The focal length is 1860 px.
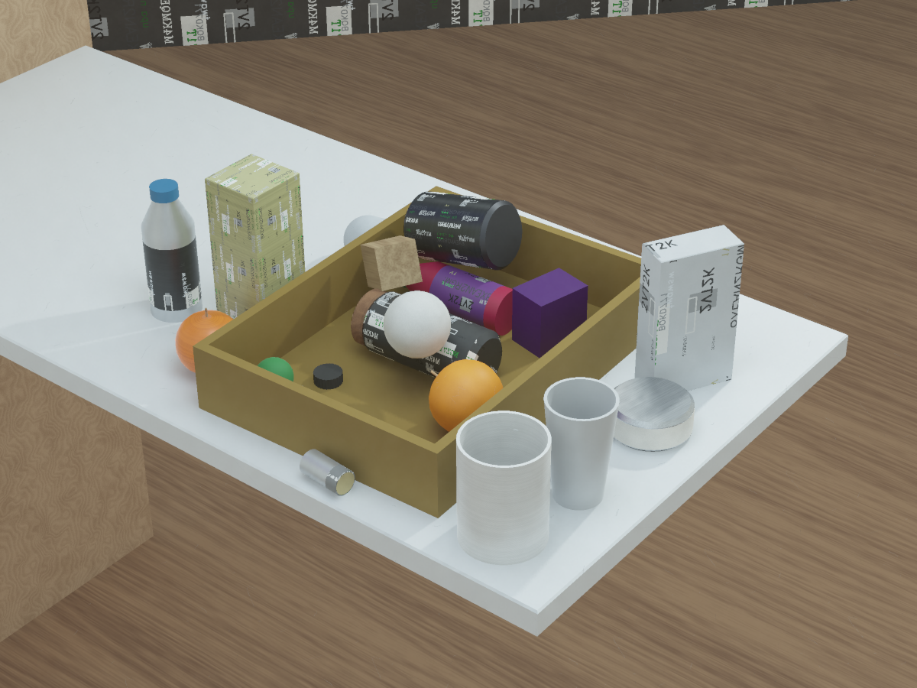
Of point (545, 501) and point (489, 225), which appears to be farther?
point (489, 225)

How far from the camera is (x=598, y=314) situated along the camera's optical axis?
1876 millimetres

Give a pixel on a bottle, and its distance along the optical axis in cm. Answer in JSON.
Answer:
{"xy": [468, 296], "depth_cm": 196.3}

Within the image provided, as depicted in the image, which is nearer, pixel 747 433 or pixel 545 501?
pixel 545 501

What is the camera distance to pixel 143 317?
2.014 m

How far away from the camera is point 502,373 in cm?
191.7

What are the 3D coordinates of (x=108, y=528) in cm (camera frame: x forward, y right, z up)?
(299.8, -56.4, -29.7)

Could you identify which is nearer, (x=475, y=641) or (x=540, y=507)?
(x=540, y=507)

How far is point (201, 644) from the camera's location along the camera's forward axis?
2.880 m

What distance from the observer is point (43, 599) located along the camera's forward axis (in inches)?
115.47

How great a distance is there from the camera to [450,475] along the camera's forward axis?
1.718 metres

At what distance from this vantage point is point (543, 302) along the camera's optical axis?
75.19 inches

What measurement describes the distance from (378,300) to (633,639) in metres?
1.147

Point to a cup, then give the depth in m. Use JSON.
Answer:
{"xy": [580, 439], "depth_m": 1.679}

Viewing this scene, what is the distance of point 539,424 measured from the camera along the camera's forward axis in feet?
5.454

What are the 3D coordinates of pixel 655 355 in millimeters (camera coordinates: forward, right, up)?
(1850, 195, -12)

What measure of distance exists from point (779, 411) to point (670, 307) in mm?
177

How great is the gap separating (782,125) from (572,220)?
26.30 inches

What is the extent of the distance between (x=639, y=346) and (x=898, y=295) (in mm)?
1955
